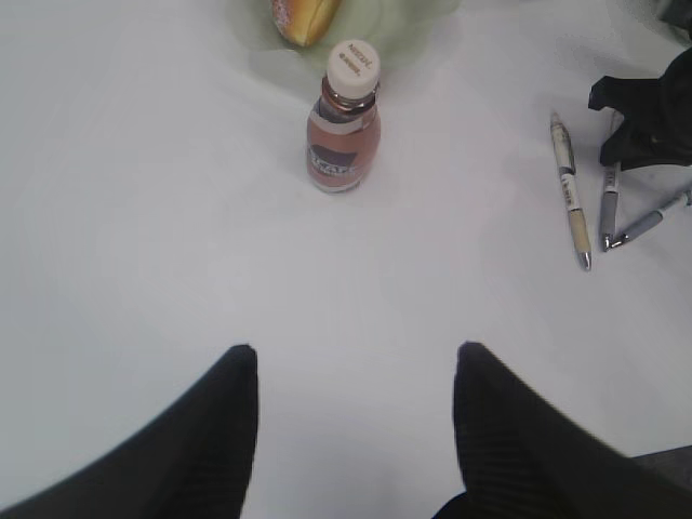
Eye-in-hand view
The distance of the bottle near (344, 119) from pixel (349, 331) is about 7.1 inches.
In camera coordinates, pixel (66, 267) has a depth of 17.3 inches.
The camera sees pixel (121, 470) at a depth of 2.8 inches.
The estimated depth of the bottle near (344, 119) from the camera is 13.9 inches.
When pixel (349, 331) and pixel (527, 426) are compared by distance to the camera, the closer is pixel (527, 426).
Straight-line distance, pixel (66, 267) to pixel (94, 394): 4.2 inches.
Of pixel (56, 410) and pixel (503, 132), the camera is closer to pixel (56, 410).
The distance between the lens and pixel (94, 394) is 16.5 inches.
